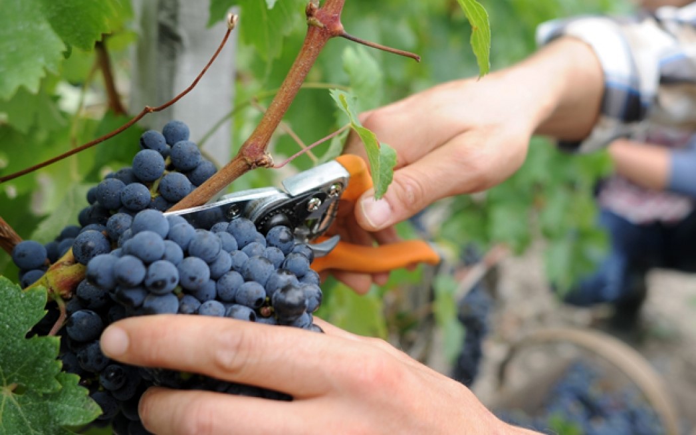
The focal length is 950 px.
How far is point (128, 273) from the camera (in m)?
0.359
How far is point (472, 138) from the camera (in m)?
0.566
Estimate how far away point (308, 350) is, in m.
0.357
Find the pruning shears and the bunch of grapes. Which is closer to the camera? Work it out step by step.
Pruning shears: at (315, 217), depth: about 48.1 cm
Bunch of grapes: at (123, 197), depth: about 40.4 cm
Comparison: 40.4 < 48.1
Closer to the camera: bunch of grapes
